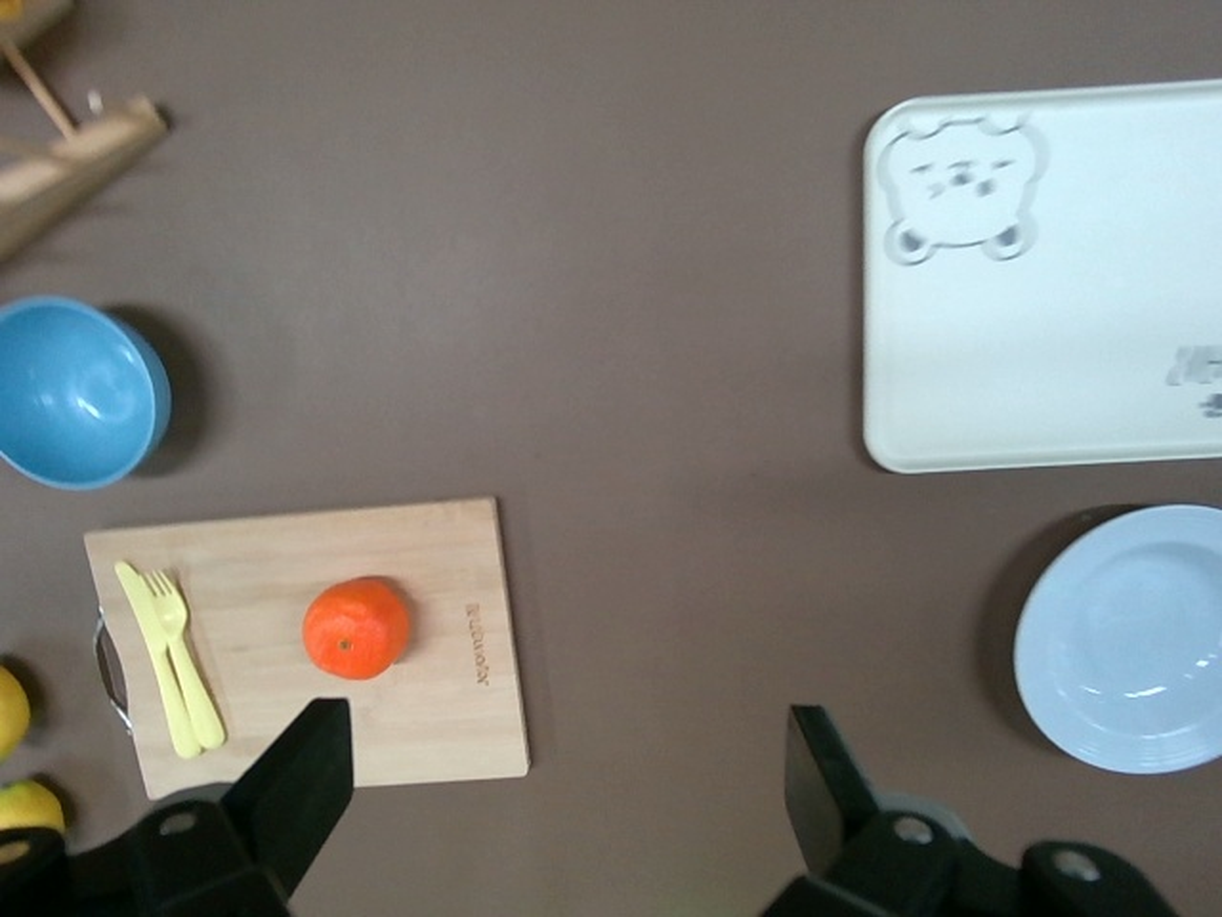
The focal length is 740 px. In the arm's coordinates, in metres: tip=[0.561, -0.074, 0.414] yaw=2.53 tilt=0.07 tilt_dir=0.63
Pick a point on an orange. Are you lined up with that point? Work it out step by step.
Orange: pixel (358, 621)
Going straight down, the gripper lands at: (615, 464)
Offset right in the picture ≈ -0.186 m
Offset up in the picture ≈ -0.102 m
Picture right, in the arm's axes = (cos(yaw), sin(yaw)) = (cos(2.53), sin(2.53)) = (-0.819, 0.574)
Picture up, in the arm's axes = (-sin(yaw), cos(yaw)) = (-0.574, -0.819)
Move = offset right × picture right + offset up × picture up = -0.186 × (-0.819, 0.574) + (-0.102) × (-0.574, -0.819) = (0.211, -0.023) m
Target = tip + move = (0.561, -0.074) + (0.211, -0.023) = (0.772, -0.097) m
Length of the move = √(0.211² + (-0.023)²) = 0.212 m
Lined up (within 0.02 m)? 0.212 ≥ 0.02, so no
